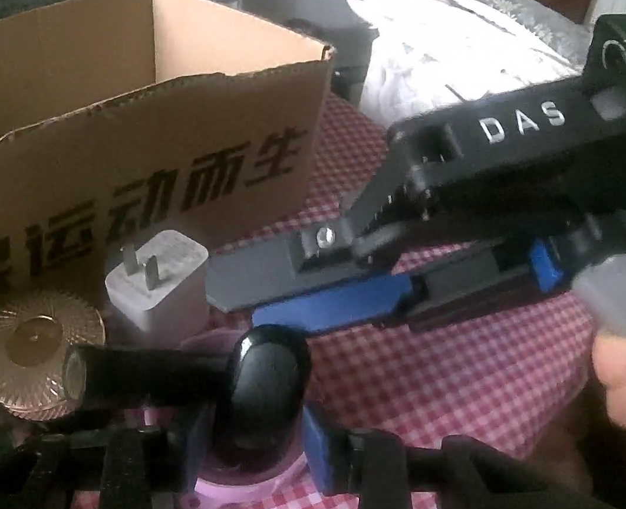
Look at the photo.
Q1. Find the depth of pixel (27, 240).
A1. 0.149 m.

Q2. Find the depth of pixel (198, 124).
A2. 0.176 m.

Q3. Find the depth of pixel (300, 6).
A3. 1.839 m.

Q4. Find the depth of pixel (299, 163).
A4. 0.244 m.

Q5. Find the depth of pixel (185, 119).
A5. 0.170 m.

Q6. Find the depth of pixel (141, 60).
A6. 0.336 m.

